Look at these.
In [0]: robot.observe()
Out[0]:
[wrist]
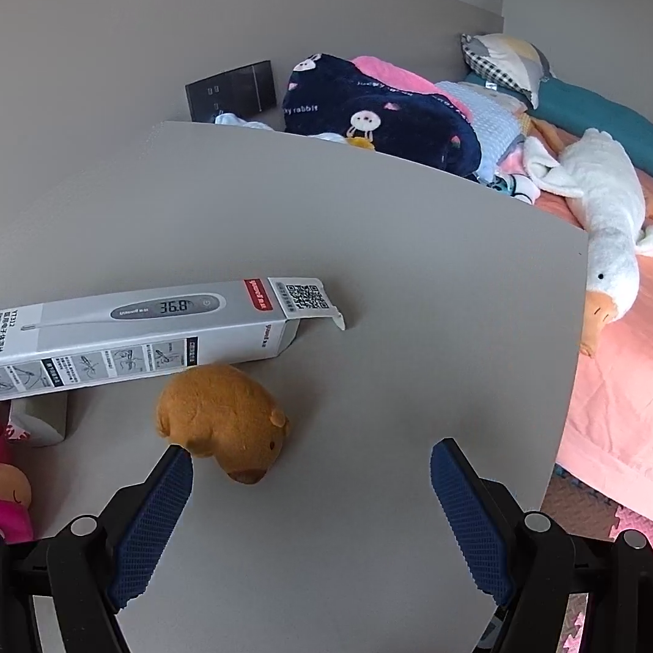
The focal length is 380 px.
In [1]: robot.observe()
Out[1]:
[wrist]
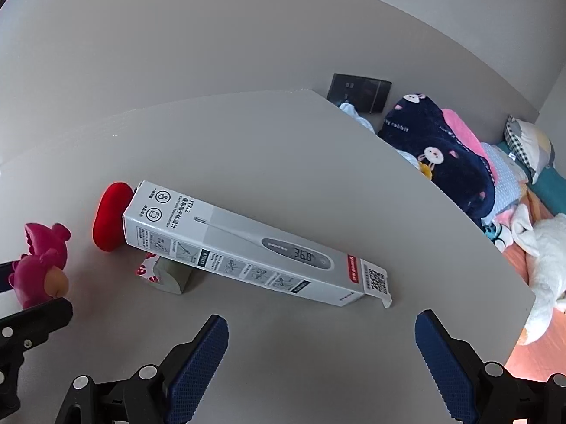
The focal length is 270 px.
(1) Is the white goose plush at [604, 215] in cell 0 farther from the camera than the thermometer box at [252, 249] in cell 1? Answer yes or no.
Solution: yes
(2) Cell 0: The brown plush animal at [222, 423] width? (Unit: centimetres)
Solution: 4.5
